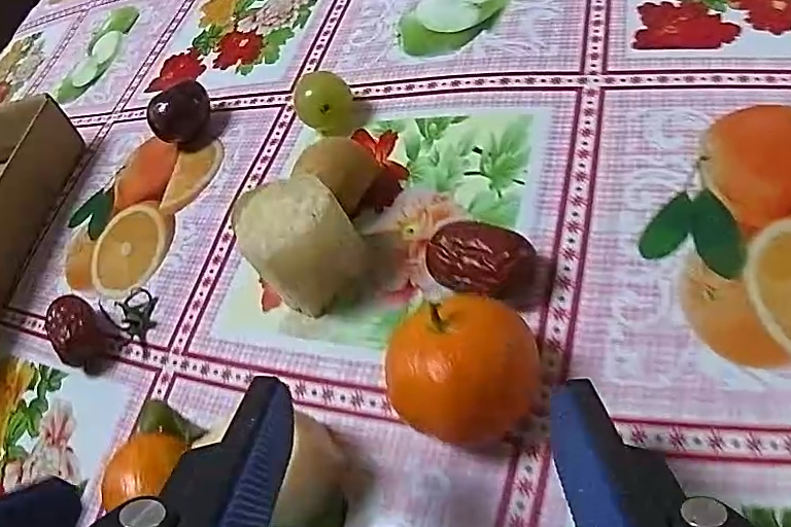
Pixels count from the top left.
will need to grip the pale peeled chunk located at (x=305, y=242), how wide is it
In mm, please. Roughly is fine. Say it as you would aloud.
forty-two millimetres
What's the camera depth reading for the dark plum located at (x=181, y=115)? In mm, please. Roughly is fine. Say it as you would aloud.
two hundred fifty-five millimetres
